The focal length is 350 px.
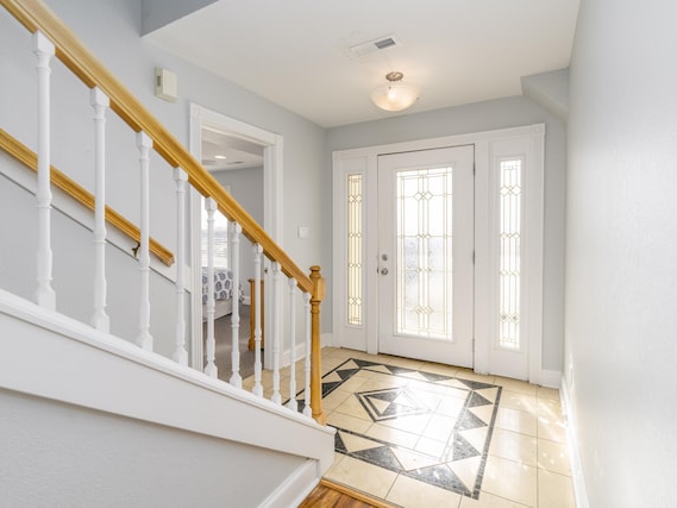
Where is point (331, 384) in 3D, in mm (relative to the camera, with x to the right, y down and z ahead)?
(-58, 1092, 2932)

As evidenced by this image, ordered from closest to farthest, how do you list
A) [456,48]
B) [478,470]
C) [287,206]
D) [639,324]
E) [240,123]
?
1. [639,324]
2. [478,470]
3. [456,48]
4. [240,123]
5. [287,206]

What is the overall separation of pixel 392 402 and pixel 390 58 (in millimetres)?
2434

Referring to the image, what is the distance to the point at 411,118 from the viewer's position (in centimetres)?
337

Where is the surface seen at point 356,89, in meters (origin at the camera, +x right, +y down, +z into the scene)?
(0.15, -1.33, 2.83)

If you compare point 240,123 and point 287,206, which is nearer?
point 240,123

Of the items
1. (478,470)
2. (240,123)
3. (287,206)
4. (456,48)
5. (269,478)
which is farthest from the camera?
(287,206)

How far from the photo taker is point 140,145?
1.06m

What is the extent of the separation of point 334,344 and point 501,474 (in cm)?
222

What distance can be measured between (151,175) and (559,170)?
2966 millimetres

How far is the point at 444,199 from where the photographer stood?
3.24 metres

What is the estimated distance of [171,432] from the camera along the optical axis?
112cm

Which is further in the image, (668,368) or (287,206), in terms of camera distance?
(287,206)

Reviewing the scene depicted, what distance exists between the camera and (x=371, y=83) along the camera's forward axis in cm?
273

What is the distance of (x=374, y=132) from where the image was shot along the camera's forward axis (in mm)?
3558

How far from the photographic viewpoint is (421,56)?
2.33 metres

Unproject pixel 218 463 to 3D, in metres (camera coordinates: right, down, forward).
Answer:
(-0.44, 0.77, 1.30)

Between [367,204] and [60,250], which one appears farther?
[367,204]

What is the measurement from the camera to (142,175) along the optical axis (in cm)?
107

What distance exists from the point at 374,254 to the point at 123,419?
281 cm

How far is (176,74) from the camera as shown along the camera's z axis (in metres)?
2.32

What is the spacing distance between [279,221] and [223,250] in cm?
368

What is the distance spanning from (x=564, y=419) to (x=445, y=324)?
118 cm
